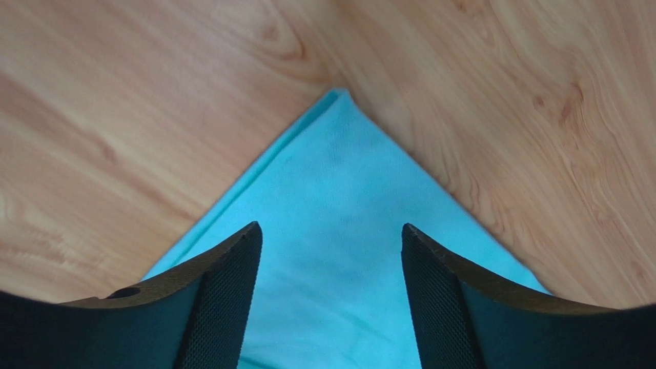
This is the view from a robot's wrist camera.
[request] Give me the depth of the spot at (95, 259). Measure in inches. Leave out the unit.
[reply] 8.9
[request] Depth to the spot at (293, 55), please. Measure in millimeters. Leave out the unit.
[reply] 169
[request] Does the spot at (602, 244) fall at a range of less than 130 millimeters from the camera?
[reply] No.
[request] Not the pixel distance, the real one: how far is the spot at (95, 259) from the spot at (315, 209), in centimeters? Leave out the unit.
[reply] 15.5
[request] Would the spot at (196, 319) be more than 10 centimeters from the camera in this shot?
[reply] No.
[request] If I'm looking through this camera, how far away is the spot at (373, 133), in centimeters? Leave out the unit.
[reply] 19.4
